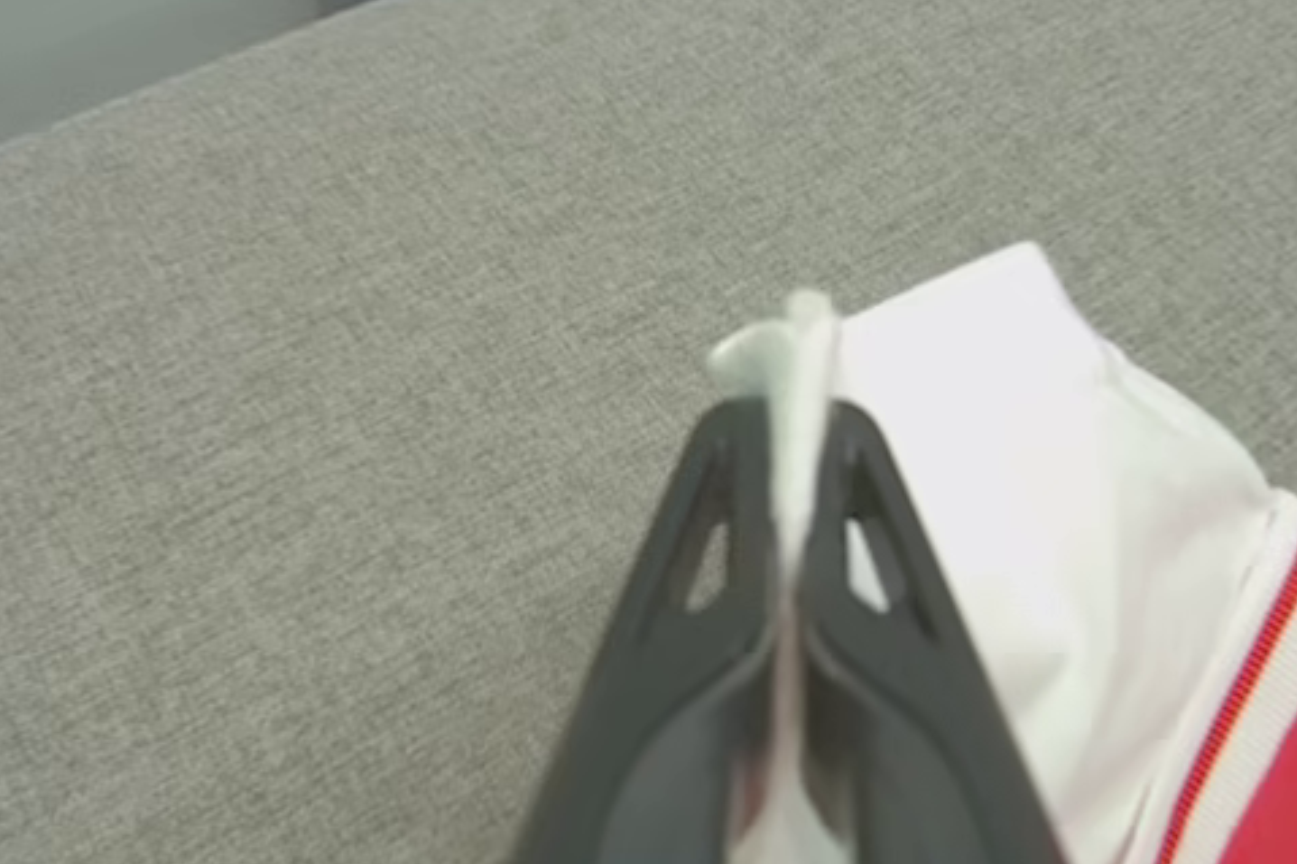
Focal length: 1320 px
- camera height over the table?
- 0.178 m
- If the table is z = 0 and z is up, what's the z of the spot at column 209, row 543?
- 0.000 m
